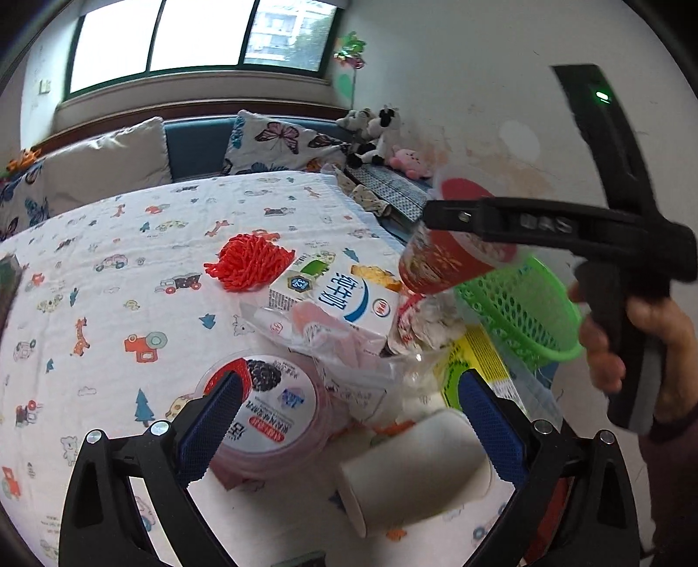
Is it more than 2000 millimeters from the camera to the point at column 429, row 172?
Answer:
no
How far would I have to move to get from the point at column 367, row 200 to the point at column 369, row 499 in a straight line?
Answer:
That's roughly 1157 millimeters.
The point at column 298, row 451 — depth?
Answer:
The point at column 298, row 451 sits about 132 millimeters away.
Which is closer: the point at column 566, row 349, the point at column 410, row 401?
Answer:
Looks like the point at column 410, row 401.
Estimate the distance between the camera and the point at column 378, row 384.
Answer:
Depth: 131 millimeters.
